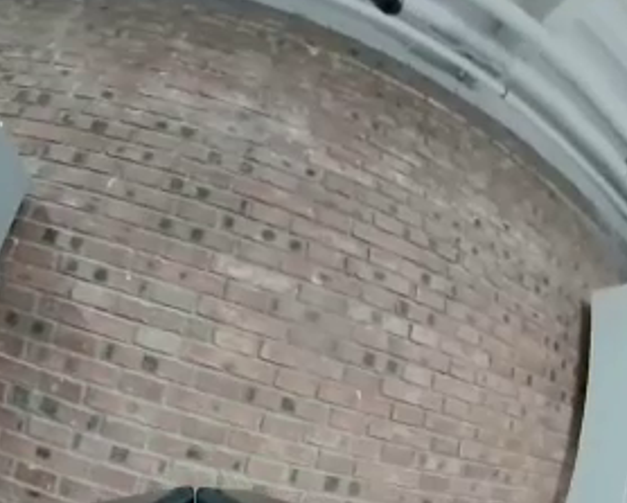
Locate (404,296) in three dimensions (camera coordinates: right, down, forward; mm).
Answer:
(268, 125, 1036)

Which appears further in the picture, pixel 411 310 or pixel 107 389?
pixel 411 310

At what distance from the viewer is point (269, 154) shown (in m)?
0.99

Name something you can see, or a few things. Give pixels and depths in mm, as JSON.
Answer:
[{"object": "red brick wall", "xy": [294, 271], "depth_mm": 905}]

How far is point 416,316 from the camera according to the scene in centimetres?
103.3

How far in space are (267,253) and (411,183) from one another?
58.0 centimetres

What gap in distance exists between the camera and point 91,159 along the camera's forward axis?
77.1 cm

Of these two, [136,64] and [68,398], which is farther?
[136,64]

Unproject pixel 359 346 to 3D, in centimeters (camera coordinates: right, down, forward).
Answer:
(13.1, 24.8, 92.3)

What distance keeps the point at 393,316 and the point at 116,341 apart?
2.460 ft

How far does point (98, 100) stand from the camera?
836 mm

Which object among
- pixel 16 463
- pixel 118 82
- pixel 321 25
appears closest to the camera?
pixel 16 463

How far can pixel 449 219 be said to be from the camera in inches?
48.02

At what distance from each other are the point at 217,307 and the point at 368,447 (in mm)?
553

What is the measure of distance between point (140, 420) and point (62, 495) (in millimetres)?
269

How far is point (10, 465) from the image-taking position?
0.45 metres

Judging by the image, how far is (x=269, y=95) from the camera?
3.521 ft

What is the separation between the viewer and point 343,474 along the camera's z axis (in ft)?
2.61
